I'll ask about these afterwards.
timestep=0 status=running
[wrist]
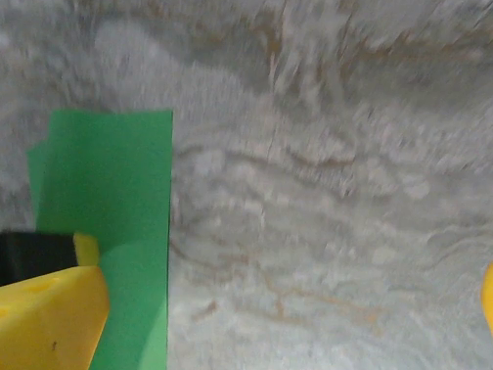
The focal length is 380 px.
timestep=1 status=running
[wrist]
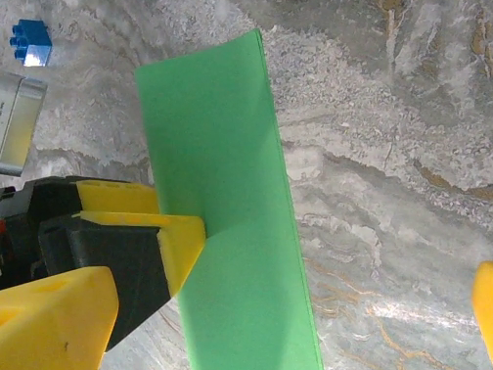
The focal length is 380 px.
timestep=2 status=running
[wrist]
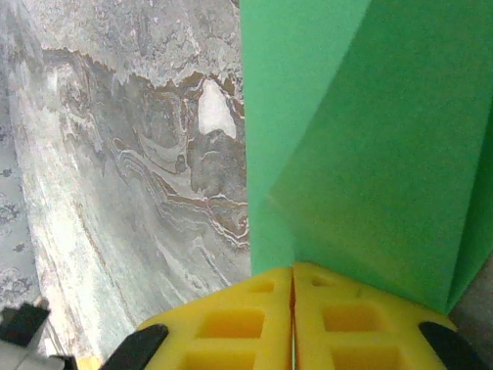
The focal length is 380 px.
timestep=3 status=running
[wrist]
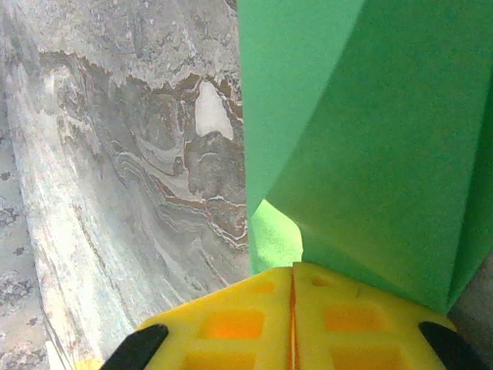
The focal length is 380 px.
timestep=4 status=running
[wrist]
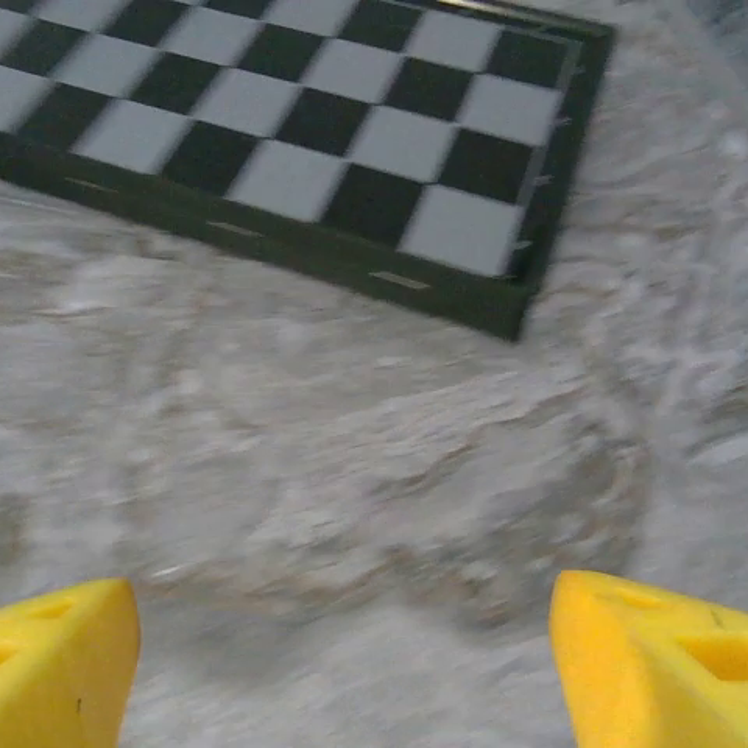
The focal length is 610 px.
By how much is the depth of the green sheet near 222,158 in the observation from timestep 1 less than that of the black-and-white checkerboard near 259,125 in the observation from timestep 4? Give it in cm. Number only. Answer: 7.7
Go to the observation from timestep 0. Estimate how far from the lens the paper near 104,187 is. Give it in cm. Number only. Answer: 28.0
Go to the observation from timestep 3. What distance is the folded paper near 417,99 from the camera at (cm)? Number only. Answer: 6.6
